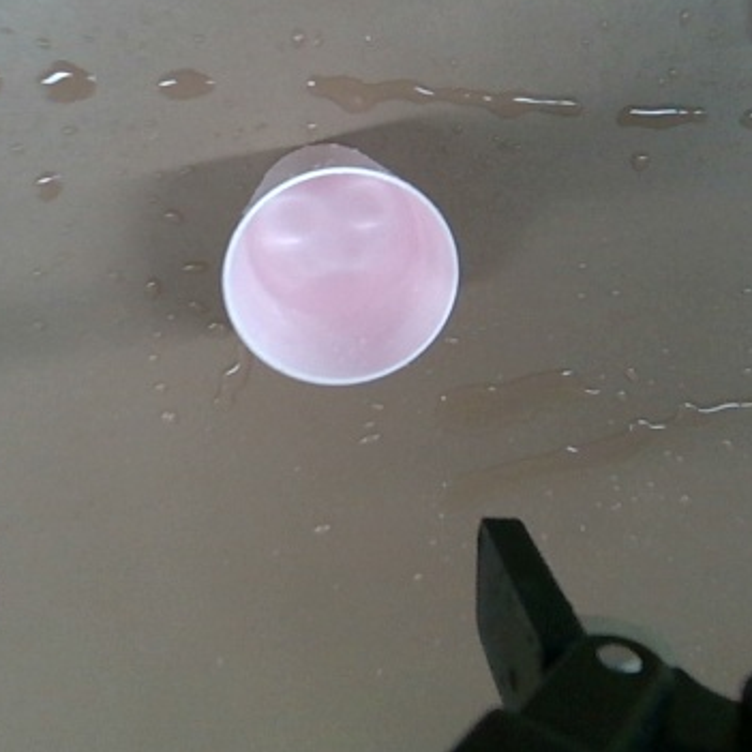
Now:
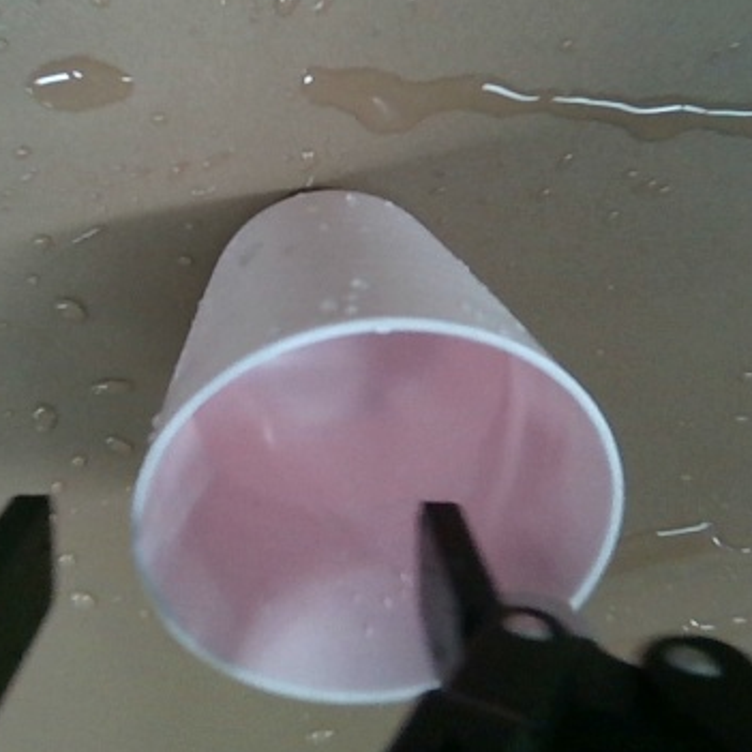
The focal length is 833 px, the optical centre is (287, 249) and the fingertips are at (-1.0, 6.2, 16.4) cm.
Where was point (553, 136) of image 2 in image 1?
[451, 115]
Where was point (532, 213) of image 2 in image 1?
[440, 161]
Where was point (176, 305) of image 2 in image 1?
[233, 213]
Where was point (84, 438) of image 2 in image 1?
[176, 302]
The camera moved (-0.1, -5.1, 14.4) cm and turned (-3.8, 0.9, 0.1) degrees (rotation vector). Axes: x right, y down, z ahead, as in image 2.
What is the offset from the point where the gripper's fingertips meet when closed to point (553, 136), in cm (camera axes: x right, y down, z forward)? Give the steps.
In image 1: (451, 115)
Lens distortion: small
Corrected for the turn = (451, 115) rotated by (3.8, -0.9, -0.1) degrees = (439, 58)
Disparity in x = 439 - 553 = -114 px
Pixels from centre = 439 - 287 = 152 px
Depth = (focal length * move right - pixels from centre * move ahead) / disparity = (833 * (-0.1) - 152 * 14.4) / (-114) = (-83.3 - 2188.8) / (-114) = -2272.1 / (-114) = 19.9 cm
Right of the camera = (x - centre x) * depth / focal length = (553 - 287) * 19.9 / 833 = 6.4 cm
Down from the camera = (y - centre y) * depth / focal length = (136 - 249) * 19.9 / 833 = -2.7 cm
From the fingertips = (right, down, depth) - fingertips = (6.4, -2.7, 19.9) - (-1.0, 6.2, 16.4) = (7.4, -8.9, 3.5) cm
Between the fingers? no
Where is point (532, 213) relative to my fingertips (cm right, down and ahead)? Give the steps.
In image 1: (440, 161)
Lens distortion: small
Corrected for the turn = (440, 161) rotated by (3.8, -0.9, -0.1) degrees = (428, 105)
Disparity in y = 105 - 213 = -108 px
Pixels from centre = 105 - 249 = -144 px
Depth = (focal length * move down - pixels from centre * move ahead) / disparity = (833 * (-5.1) - (-144) * 14.4) / (-108) = (-4248.3 - (-2073.6)) / (-108) = -2174.7 / (-108) = 20.1 cm
Right of the camera = (x - centre x) * depth / focal length = (532 - 287) * 20.1 / 833 = 5.9 cm
Down from the camera = (y - centre y) * depth / focal length = (213 - 249) * 20.1 / 833 = -0.9 cm
From the fingertips = (right, down, depth) - fingertips = (5.9, -0.9, 20.1) - (-1.0, 6.2, 16.4) = (6.9, -7.1, 3.7) cm
Between the fingers? no
